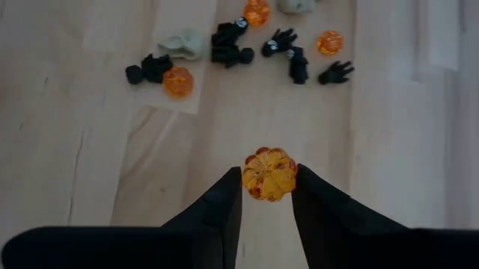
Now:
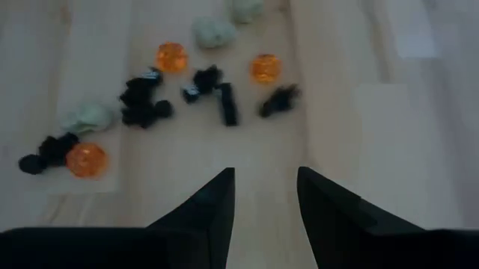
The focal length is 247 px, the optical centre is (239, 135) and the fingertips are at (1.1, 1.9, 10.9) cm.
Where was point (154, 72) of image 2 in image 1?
[244, 22]
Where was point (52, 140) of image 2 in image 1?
[150, 57]
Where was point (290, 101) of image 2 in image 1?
[344, 77]
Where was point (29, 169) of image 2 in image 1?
[133, 77]
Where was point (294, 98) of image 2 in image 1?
[347, 74]
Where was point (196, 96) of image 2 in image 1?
[273, 52]
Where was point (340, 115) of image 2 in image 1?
[377, 98]
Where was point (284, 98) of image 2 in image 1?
[341, 72]
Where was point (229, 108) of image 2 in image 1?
[297, 69]
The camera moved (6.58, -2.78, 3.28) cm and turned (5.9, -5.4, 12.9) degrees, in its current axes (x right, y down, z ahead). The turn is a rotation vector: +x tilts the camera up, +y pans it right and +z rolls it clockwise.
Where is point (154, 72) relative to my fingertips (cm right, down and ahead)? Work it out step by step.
In image 1: (244, 22)
Lens distortion: small
Without the rotation = (244, 22) rotated by (-5.9, 5.4, -12.9) degrees = (245, 50)
Parallax in x = 245 - 154 = 91 px
Pixels from centre = 245 - 239 = 6 px
Depth = (focal length · move right - pixels from centre · move ahead) / parallax = (247 · 6.58 - 6 · 3.28) / 91 = (1625.26 - 19.68) / 91 = 1605.58 / 91 = 17.6 cm
Right of the camera = (x - centre x) · depth / focal length = (154 - 239) · 17.6 / 247 = -6.1 cm
Down from the camera = (y - centre y) · depth / focal length = (72 - 135) · 17.6 / 247 = -4.5 cm
Offset = (right, down, depth) - fingertips = (-6.1, -4.5, 17.6) - (1.1, 1.9, 10.9) = (-7.2, -6.4, 6.7) cm
Between the fingers? no
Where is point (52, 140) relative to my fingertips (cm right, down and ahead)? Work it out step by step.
In image 1: (150, 57)
Lens distortion: small
Without the rotation = (150, 57) rotated by (-5.9, 5.4, -12.9) degrees = (166, 104)
Parallax in x = 166 - 52 = 114 px
Pixels from centre = 166 - 239 = -73 px
Depth = (focal length · move right - pixels from centre · move ahead) / parallax = (247 · 6.58 - (-73) · 3.28) / 114 = (1625.26 - (-239.44)) / 114 = 1864.7 / 114 = 16.4 cm
Right of the camera ≈ -12.7 cm
Down from the camera ≈ 0.3 cm
Offset = (right, down, depth) - fingertips = (-12.7, 0.3, 16.4) - (1.1, 1.9, 10.9) = (-13.8, -1.6, 5.5) cm
Between the fingers? no
